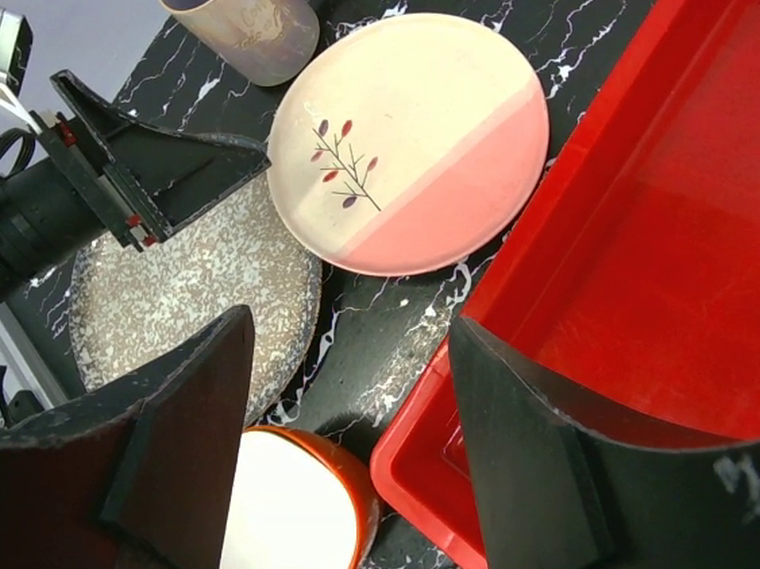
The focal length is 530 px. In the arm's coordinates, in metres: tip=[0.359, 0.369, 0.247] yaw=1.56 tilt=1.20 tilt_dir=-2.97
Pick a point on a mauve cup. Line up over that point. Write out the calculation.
Mauve cup: pixel (230, 7)
Going straight down, the gripper lands at: (494, 376)
Offset right in the image ~ -0.146 m
Offset up in the image ~ 0.259 m
Image right, in the arm's axes = (cos(yaw), sin(yaw)) = (cos(1.56), sin(1.56)) = (0.011, 1.000)
Image up, in the arm's axes = (-sin(yaw), cos(yaw)) = (-1.000, 0.011)
Move = offset right * image right + offset up * image up = -0.146 * (0.011, 1.000) + 0.259 * (-1.000, 0.011) = (-0.261, -0.143) m
Goal = tip + move = (0.359, 0.369) + (-0.261, -0.143) = (0.098, 0.226) m
Distance to move = sqrt((-0.261)**2 + (-0.143)**2) = 0.298 m
Lined up before moving (within 0.02 m)? 0.298 >= 0.02, so no
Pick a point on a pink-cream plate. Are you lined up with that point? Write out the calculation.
Pink-cream plate: pixel (409, 138)
Going straight down, the gripper lands at: (494, 376)
Offset right in the image ~ -0.043 m
Offset up in the image ~ 0.172 m
Image right, in the arm's axes = (cos(yaw), sin(yaw)) = (cos(1.56), sin(1.56)) = (0.011, 1.000)
Image up, in the arm's axes = (-sin(yaw), cos(yaw)) = (-1.000, 0.011)
Move = offset right * image right + offset up * image up = -0.043 * (0.011, 1.000) + 0.172 * (-1.000, 0.011) = (-0.172, -0.041) m
Goal = tip + move = (0.359, 0.369) + (-0.172, -0.041) = (0.187, 0.328) m
Distance to move = sqrt((-0.172)**2 + (-0.041)**2) = 0.177 m
Lined up (within 0.02 m)? 0.177 >= 0.02, so no
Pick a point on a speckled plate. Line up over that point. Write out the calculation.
Speckled plate: pixel (137, 304)
Going straight down, the gripper lands at: (494, 376)
Offset right in the image ~ -0.316 m
Offset up in the image ~ 0.076 m
Image right, in the arm's axes = (cos(yaw), sin(yaw)) = (cos(1.56), sin(1.56)) = (0.011, 1.000)
Image up, in the arm's axes = (-sin(yaw), cos(yaw)) = (-1.000, 0.011)
Move = offset right * image right + offset up * image up = -0.316 * (0.011, 1.000) + 0.076 * (-1.000, 0.011) = (-0.079, -0.315) m
Goal = tip + move = (0.359, 0.369) + (-0.079, -0.315) = (0.280, 0.054) m
Distance to move = sqrt((-0.079)**2 + (-0.315)**2) = 0.325 m
Lined up before moving (within 0.02 m)? 0.325 >= 0.02, so no
